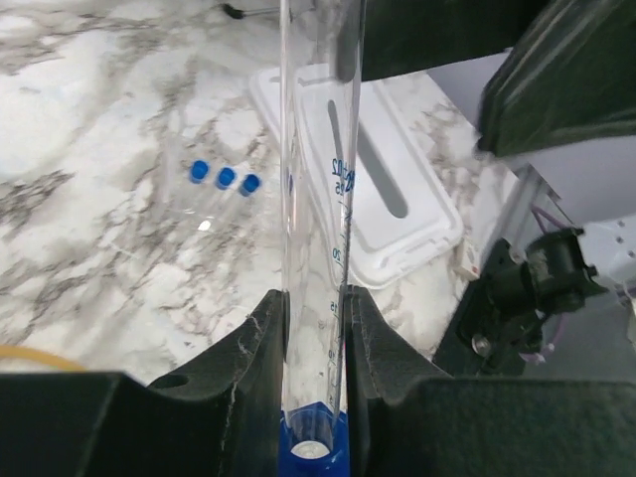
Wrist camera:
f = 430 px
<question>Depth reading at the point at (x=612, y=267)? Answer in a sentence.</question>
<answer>In this image, the depth of the point at (x=612, y=267) is roughly 42.6 cm.</answer>
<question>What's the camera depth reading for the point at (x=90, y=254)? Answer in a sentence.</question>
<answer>Relative to the camera, the point at (x=90, y=254) sits at a depth of 34.8 cm.</answer>
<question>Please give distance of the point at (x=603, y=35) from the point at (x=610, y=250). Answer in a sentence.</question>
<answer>The 3D distance between the point at (x=603, y=35) and the point at (x=610, y=250) comes to 43.7 cm.</answer>
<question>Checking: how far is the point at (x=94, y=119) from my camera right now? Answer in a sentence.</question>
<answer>Along the camera's viewing axis, the point at (x=94, y=119) is 39.3 cm out.</answer>
